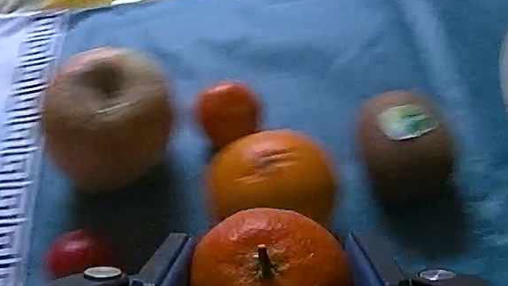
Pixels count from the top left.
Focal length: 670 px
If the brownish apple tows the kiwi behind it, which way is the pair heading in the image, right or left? left
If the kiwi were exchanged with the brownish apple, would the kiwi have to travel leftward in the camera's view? yes
